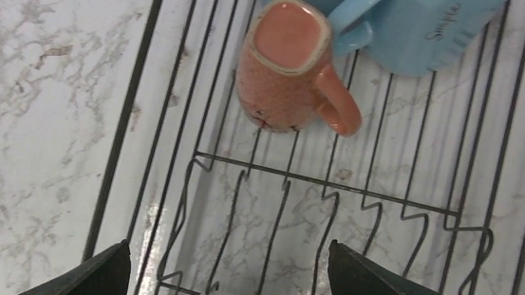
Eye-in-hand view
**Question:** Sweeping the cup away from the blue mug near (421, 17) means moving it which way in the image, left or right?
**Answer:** Left

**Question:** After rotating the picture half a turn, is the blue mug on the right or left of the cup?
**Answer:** Left

